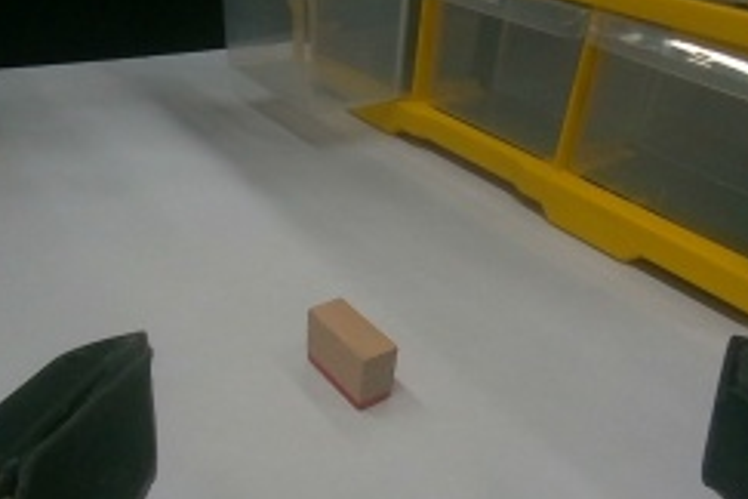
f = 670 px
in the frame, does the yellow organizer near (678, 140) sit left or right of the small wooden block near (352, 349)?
right
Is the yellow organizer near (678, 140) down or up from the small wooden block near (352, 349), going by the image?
up
